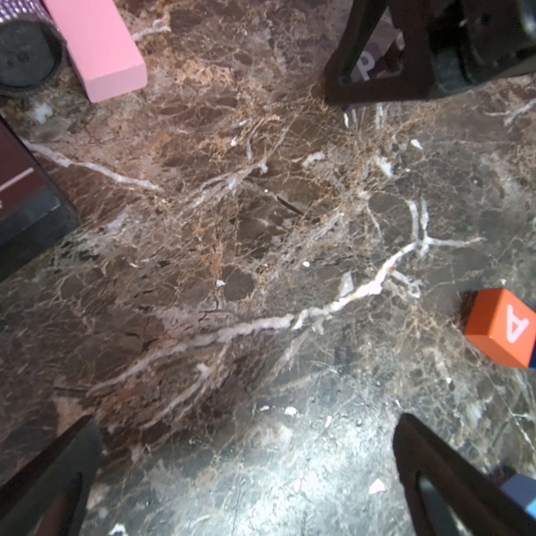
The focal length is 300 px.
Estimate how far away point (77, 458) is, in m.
0.082
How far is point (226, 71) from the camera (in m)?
0.166
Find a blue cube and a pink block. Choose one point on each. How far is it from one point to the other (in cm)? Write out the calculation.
Blue cube: pixel (525, 490), depth ≈ 15.0 cm
Pink block: pixel (102, 47), depth ≈ 13.5 cm
Offset in the image plane ≈ 28.4 cm
Depth offset = 15.0 - 13.5 = 1.5 cm
Total distance = sqrt(offset in the image plane^2 + depth offset^2) = sqrt(28.4^2 + 1.5^2) = 28.4 cm
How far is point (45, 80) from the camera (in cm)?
13.7
